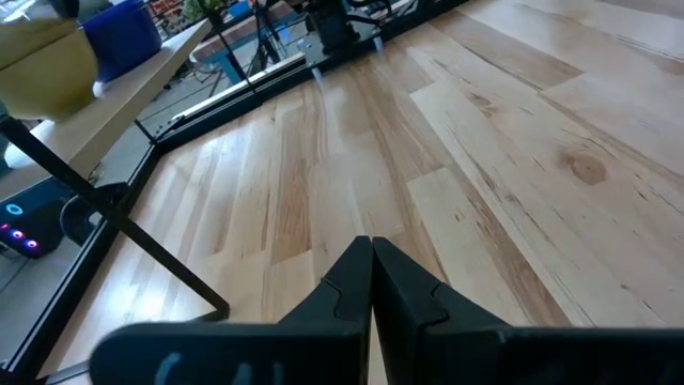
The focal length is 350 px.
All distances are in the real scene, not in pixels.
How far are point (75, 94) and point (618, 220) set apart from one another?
44.6 cm

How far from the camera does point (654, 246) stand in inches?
6.90

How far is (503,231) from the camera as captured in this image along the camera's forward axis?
0.217 metres

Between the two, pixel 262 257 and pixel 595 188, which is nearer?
pixel 595 188

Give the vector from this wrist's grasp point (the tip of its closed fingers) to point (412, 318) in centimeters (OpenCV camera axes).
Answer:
(0.3, 0.4, -4.5)

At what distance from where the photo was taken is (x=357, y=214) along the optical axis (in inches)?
11.25

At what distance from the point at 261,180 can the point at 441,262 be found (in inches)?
9.49

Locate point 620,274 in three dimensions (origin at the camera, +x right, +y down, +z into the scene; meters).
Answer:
(0.139, 0.039, 0.172)

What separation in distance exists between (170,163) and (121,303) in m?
0.280

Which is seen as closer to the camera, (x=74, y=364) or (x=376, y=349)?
(x=376, y=349)

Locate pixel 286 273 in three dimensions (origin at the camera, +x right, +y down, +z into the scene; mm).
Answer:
(-45, 60, 270)

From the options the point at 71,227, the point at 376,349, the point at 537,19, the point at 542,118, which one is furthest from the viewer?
the point at 71,227

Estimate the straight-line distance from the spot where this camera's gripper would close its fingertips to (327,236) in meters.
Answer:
0.173

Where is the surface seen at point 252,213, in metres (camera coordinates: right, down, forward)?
(-0.093, 0.017, 0.351)

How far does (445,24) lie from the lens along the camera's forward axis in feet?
1.687

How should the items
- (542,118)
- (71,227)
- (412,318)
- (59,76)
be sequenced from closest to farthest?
1. (412,318)
2. (542,118)
3. (59,76)
4. (71,227)

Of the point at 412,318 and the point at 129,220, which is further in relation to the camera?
the point at 129,220

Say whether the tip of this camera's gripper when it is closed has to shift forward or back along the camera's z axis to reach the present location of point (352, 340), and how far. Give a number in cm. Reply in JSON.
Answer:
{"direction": "back", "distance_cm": 7.5}

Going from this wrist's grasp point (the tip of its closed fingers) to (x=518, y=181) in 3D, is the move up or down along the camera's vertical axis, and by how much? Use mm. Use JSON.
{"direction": "up", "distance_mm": 29}

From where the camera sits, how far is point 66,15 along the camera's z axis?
1.041 feet

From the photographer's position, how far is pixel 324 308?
6.2 cm

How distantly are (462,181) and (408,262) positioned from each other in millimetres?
194

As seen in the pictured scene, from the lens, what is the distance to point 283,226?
31.4 centimetres

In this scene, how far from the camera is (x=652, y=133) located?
0.225 metres

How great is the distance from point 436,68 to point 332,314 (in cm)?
41.3

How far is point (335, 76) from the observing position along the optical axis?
541mm

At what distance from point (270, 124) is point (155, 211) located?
194 mm
